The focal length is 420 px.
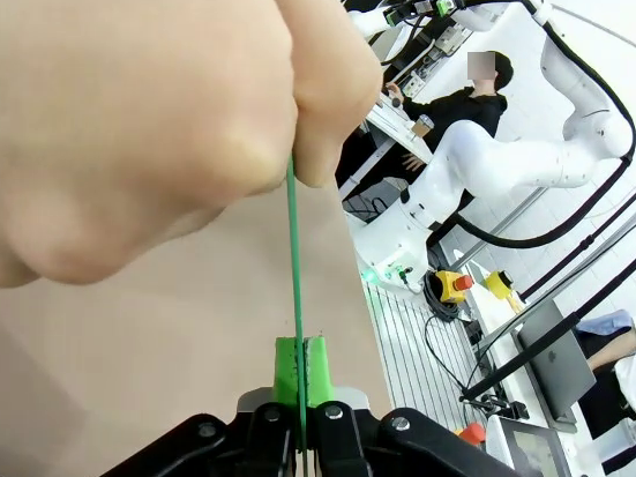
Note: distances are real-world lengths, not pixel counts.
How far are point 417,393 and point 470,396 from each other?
11.3cm

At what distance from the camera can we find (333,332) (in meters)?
0.486

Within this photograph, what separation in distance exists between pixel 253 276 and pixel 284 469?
387 mm

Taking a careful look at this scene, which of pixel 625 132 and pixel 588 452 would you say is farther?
pixel 588 452

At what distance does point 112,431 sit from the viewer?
250 millimetres

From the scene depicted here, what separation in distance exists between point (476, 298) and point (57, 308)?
3.707 feet

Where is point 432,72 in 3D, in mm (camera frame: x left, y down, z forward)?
(-1369, -1985, 4616)

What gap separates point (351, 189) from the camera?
7.791 feet

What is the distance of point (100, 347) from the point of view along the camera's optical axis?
289mm

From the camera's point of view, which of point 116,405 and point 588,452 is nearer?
point 116,405

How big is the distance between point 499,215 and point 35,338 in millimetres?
3176

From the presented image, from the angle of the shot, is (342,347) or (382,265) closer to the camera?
(342,347)

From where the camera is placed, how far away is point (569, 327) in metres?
0.641

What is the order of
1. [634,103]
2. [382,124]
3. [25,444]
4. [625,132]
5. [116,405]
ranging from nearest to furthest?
[25,444] → [116,405] → [625,132] → [382,124] → [634,103]

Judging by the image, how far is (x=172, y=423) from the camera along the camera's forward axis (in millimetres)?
285

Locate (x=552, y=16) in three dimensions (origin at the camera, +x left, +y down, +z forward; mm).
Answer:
(-487, -460, 686)

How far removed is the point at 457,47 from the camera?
14.198ft

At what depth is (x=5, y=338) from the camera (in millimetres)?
237

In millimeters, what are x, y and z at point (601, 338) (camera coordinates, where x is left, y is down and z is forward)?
(-1386, 476, 1670)

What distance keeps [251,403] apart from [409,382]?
0.727 m

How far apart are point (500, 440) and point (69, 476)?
805 mm

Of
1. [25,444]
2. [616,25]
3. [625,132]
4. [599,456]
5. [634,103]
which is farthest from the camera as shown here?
[616,25]

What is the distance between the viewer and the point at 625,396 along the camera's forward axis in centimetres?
122.4
